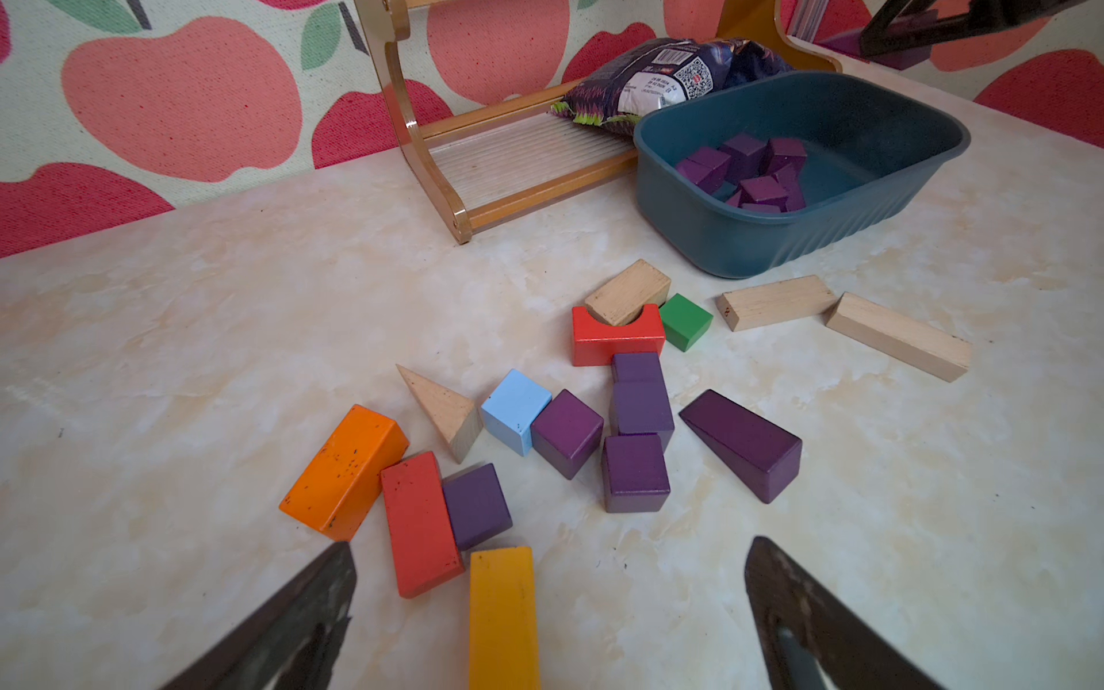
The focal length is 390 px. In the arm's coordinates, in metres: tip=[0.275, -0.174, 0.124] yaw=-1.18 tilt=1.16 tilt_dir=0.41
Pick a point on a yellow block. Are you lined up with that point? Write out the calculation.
Yellow block: pixel (503, 652)
Going straight down, the gripper lands at: (554, 614)
Offset right in the image ≈ -0.021 m
Offset up in the image ≈ -0.015 m
Image right, in the arm's axes = (cos(yaw), sin(yaw)) = (cos(-1.18), sin(-1.18)) = (0.381, -0.925)
Image up, in the arm's axes = (-sin(yaw), cos(yaw)) = (0.925, 0.381)
Move = offset right · image right + offset up · image up = -0.021 · (0.381, -0.925) + (-0.015) · (0.925, 0.381) = (-0.022, 0.014) m
Goal = tip + move = (0.275, -0.174) + (-0.022, 0.014) = (0.253, -0.160) m
Distance to move = √((-0.022)² + 0.014²) = 0.026 m
Lined up (within 0.02 m)? 0.026 ≥ 0.02, so no
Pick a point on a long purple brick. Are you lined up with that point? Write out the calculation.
Long purple brick: pixel (749, 441)
Going straight down, the gripper lands at: (554, 614)
Offset right in the image ≈ 0.109 m
Offset up in the image ≈ 0.071 m
Image right, in the arm's axes = (cos(yaw), sin(yaw)) = (cos(-1.18), sin(-1.18)) = (0.381, -0.925)
Image up, in the arm's axes = (-sin(yaw), cos(yaw)) = (0.925, 0.381)
Move = offset right · image right + offset up · image up = 0.109 · (0.381, -0.925) + 0.071 · (0.925, 0.381) = (0.107, -0.074) m
Goal = tip + move = (0.275, -0.174) + (0.107, -0.074) = (0.382, -0.248) m
Distance to move = √(0.107² + (-0.074)²) = 0.130 m
Lined up (within 0.02 m)? 0.130 ≥ 0.02, so no
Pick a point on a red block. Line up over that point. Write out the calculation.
Red block: pixel (423, 544)
Going straight down, the gripper lands at: (554, 614)
Offset right in the image ≈ -0.063 m
Offset up in the image ≈ 0.025 m
Image right, in the arm's axes = (cos(yaw), sin(yaw)) = (cos(-1.18), sin(-1.18)) = (0.381, -0.925)
Image up, in the arm's axes = (-sin(yaw), cos(yaw)) = (0.925, 0.381)
Move = offset right · image right + offset up · image up = -0.063 · (0.381, -0.925) + 0.025 · (0.925, 0.381) = (-0.001, 0.068) m
Goal = tip + move = (0.275, -0.174) + (-0.001, 0.068) = (0.274, -0.106) m
Distance to move = √((-0.001)² + 0.068²) = 0.068 m
Lined up before moving (within 0.02 m)? 0.068 ≥ 0.02, so no
